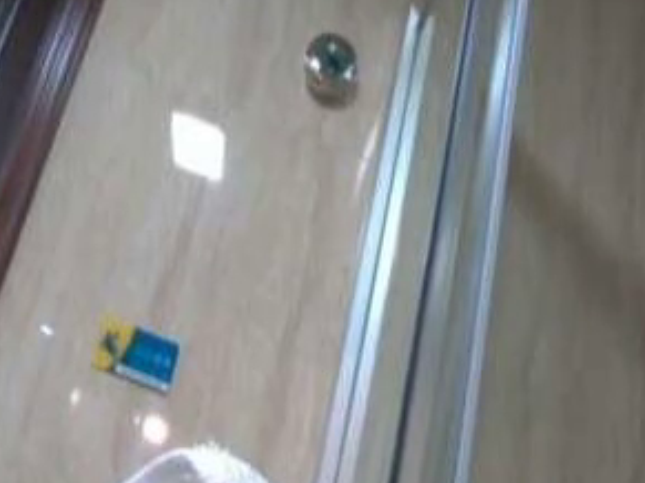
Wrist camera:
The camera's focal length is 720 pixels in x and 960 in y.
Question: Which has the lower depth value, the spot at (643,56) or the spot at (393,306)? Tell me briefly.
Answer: The spot at (393,306) is closest.

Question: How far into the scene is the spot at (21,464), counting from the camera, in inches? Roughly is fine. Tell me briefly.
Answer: I'd say 36 inches.

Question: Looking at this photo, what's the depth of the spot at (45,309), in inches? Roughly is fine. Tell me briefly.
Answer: Around 40 inches.

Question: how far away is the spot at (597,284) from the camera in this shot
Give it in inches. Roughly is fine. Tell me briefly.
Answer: Roughly 47 inches.

